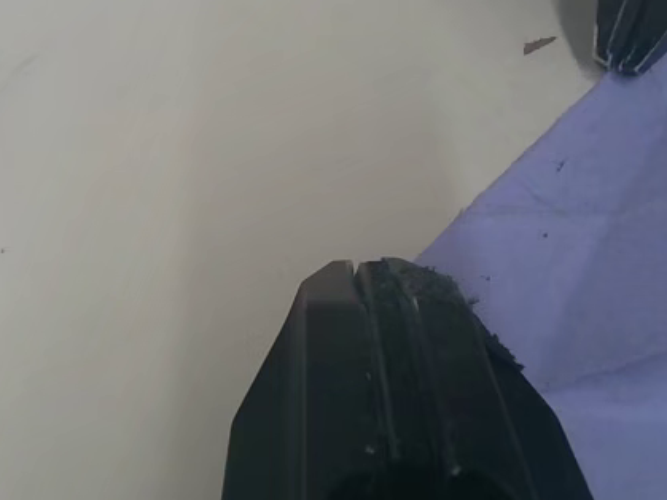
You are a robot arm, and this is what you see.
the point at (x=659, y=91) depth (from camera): 10.8 cm
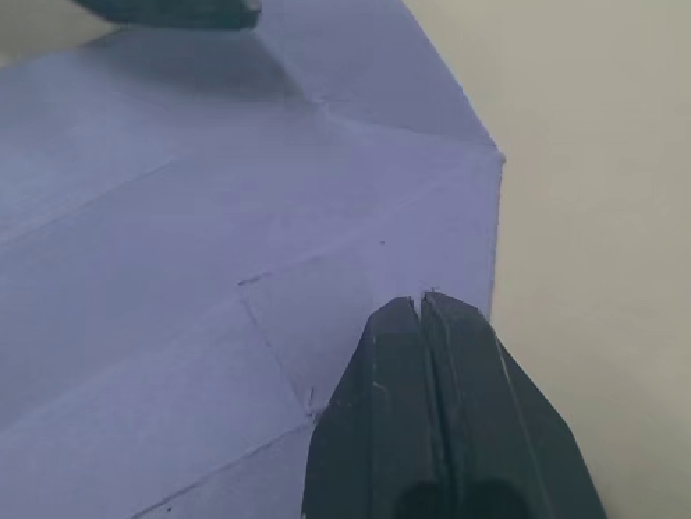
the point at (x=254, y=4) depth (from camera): 11.1 cm
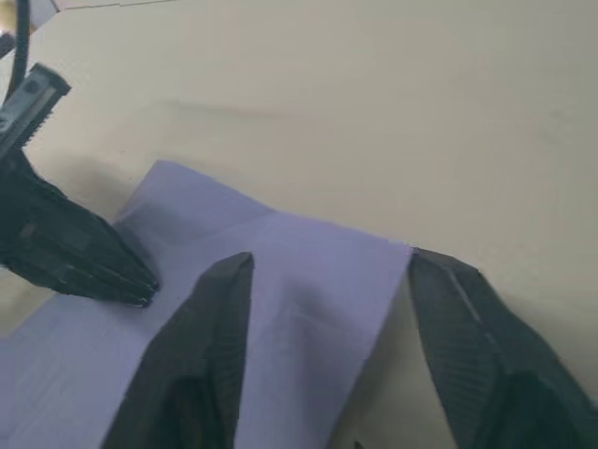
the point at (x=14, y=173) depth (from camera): 14.3 cm
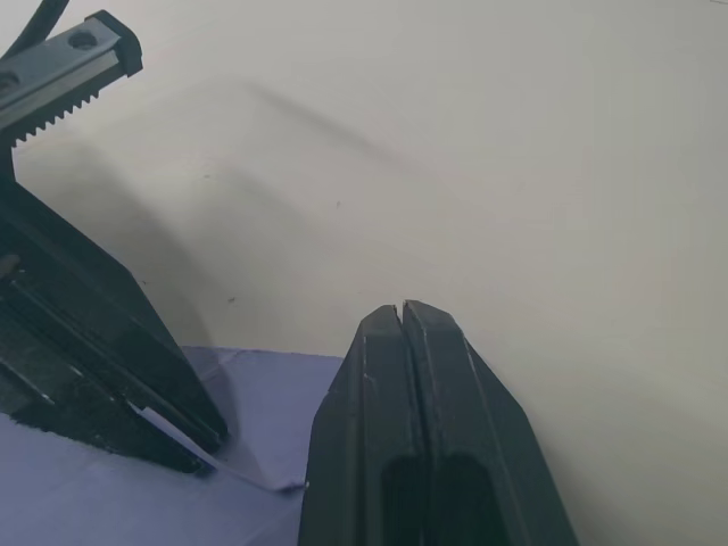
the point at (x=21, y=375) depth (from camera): 7.5 cm
